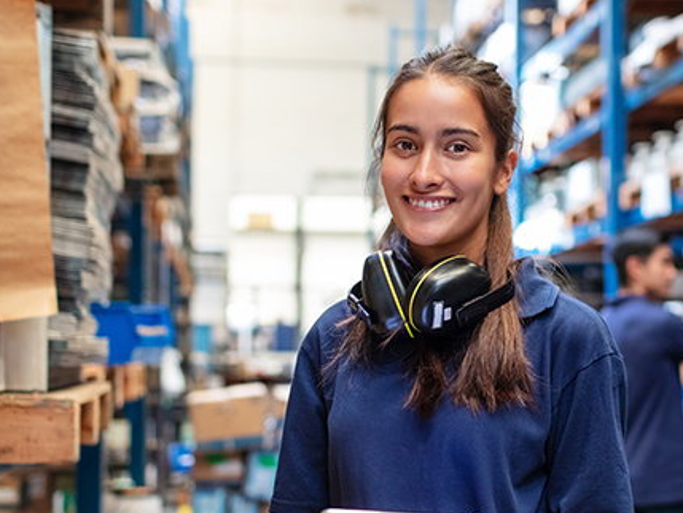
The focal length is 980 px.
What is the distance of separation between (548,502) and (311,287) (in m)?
15.4

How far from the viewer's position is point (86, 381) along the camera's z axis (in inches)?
115

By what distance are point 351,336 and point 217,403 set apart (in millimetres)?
5904

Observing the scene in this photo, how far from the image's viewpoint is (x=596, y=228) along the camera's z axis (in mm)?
6880

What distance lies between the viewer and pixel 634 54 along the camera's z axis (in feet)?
19.9

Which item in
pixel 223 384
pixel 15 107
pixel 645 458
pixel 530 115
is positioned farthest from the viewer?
pixel 223 384

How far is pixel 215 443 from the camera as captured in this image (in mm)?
7292

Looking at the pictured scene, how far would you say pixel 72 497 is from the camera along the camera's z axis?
21.3 feet

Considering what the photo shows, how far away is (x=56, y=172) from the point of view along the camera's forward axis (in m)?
2.62

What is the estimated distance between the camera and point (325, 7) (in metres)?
17.4

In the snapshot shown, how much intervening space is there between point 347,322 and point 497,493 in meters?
0.37

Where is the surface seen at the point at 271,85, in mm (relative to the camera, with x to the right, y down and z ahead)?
(-1200, -2963, 17202)

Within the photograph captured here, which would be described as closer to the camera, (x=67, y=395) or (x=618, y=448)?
(x=618, y=448)

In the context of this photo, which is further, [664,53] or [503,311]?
[664,53]

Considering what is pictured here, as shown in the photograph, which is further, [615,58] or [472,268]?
[615,58]

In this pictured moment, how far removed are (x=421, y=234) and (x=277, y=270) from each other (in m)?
15.4

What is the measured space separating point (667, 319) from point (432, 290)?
2.76 m

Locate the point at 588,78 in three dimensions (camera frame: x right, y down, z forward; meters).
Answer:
(1.90, -1.37, 7.45)

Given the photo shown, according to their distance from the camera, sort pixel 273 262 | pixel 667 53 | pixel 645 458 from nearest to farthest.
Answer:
1. pixel 645 458
2. pixel 667 53
3. pixel 273 262

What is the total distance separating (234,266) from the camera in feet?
55.0

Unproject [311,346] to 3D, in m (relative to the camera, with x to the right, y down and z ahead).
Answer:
(-0.05, 0.15, 1.60)

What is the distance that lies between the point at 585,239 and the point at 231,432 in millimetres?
2951

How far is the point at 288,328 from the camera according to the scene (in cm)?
1416
